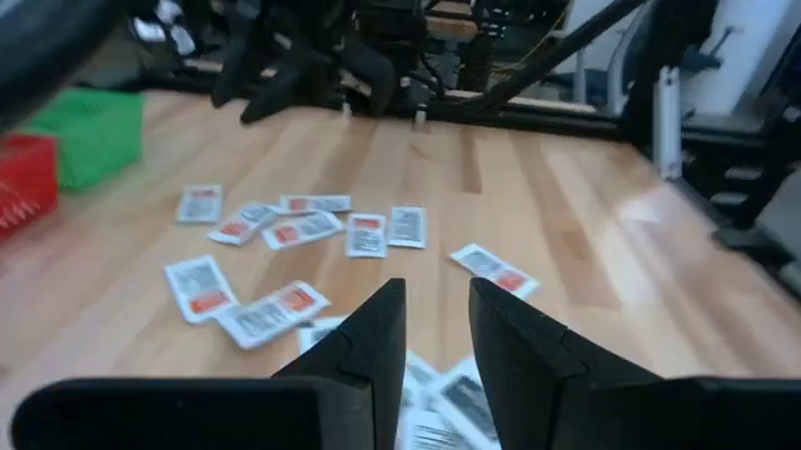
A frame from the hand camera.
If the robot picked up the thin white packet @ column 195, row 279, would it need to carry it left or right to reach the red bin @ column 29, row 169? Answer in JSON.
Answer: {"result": "left"}
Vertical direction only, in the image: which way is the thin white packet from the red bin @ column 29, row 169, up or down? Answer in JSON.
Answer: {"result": "down"}
